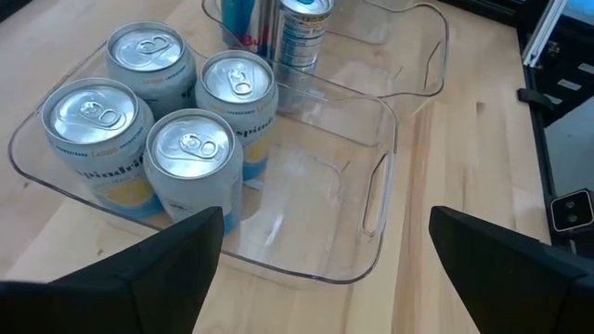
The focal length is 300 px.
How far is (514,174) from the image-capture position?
410mm

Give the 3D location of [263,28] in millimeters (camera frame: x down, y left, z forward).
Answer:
(-139, 36, 294)

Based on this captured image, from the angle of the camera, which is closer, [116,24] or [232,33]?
[232,33]

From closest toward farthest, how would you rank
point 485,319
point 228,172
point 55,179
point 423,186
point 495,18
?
point 485,319
point 228,172
point 55,179
point 423,186
point 495,18

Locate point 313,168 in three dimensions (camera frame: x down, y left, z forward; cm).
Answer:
(-0.1, -1.6, 35.0)

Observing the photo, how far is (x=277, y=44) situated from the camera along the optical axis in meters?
0.296

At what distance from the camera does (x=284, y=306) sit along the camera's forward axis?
0.892 ft

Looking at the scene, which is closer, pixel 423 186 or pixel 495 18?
pixel 423 186

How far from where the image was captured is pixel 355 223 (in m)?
0.326

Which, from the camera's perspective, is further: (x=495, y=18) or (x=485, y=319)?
(x=495, y=18)

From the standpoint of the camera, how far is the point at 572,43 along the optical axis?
0.630m

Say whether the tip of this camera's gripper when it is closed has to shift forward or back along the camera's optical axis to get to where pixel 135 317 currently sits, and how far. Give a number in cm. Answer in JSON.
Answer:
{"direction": "back", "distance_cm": 4.7}

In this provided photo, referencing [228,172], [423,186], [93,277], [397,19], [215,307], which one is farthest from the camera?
[397,19]

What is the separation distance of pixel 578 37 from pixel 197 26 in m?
0.754

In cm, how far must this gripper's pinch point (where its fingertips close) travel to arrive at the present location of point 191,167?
10.7

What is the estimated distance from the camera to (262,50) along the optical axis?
0.313 metres

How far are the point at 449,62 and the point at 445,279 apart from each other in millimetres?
369

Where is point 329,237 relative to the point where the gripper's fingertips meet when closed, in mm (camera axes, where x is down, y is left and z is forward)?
(51, -21, 203)

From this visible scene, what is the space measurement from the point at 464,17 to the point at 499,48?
9.5 cm

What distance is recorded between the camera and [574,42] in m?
0.628

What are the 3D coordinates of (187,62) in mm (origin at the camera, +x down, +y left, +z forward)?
(-85, 88, 237)

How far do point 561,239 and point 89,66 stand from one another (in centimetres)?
59.1

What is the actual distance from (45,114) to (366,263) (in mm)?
286

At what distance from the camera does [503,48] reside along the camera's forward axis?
0.569 metres

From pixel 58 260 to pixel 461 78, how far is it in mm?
579

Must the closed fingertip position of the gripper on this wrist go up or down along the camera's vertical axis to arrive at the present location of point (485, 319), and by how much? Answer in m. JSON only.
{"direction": "down", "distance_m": 0.021}

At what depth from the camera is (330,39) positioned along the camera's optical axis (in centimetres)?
47.3
